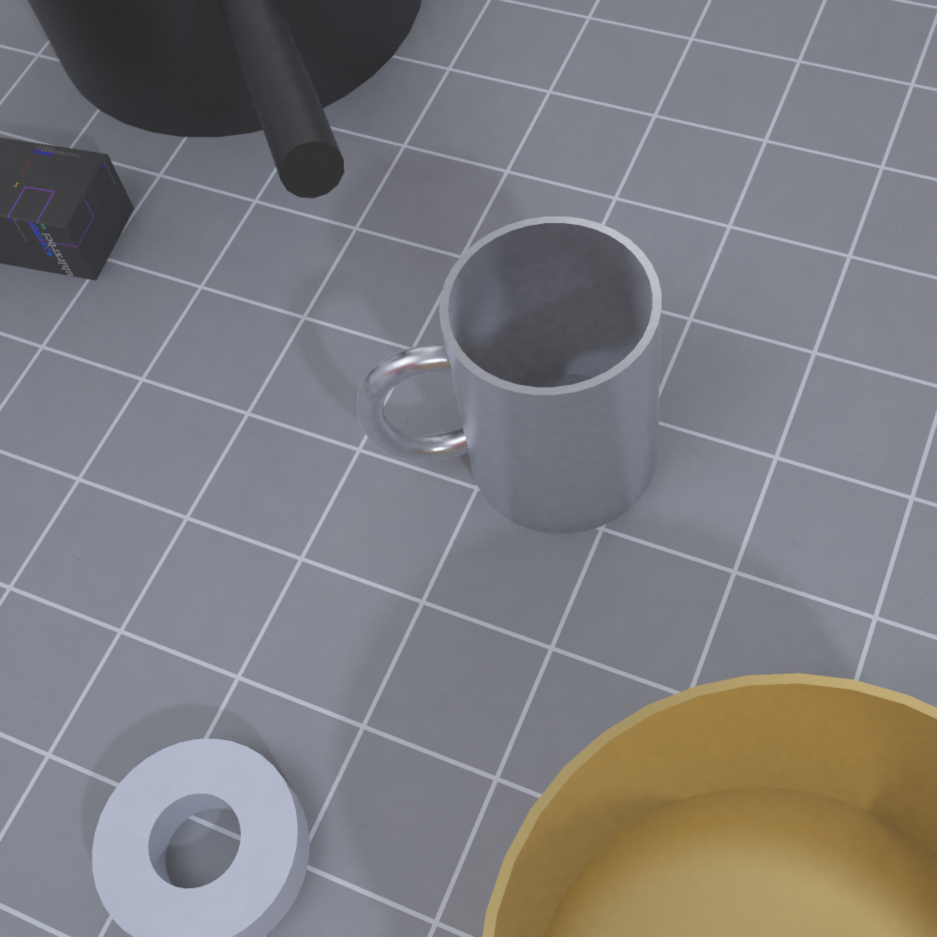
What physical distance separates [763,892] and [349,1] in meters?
0.42

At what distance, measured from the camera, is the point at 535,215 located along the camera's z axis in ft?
1.94

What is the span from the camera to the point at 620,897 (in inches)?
17.13

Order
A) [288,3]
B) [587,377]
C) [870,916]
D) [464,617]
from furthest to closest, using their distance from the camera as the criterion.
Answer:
[288,3] → [587,377] → [464,617] → [870,916]

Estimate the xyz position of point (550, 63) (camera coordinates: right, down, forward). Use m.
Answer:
(0.040, -0.196, 0.638)

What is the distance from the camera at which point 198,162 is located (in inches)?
24.82

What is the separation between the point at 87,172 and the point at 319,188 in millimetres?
187

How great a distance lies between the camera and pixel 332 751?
475mm

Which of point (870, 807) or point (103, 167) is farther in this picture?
point (103, 167)

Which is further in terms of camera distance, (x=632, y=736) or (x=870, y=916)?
(x=870, y=916)

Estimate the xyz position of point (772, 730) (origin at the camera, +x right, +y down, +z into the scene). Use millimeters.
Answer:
(93, 80, 402)

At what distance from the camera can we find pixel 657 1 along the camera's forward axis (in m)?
0.65

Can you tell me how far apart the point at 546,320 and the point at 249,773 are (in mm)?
202

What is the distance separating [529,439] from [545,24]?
0.952ft

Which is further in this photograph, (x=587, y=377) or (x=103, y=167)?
(x=103, y=167)

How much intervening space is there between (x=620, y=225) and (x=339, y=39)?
16.0cm

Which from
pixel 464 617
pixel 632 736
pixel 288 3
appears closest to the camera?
pixel 632 736

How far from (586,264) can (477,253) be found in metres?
0.04

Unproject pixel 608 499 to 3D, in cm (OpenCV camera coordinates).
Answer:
(5.2, 1.2, 49.4)

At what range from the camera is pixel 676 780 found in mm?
428

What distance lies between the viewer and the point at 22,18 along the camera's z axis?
697mm

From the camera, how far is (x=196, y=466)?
544 mm

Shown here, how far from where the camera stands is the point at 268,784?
1.484 ft
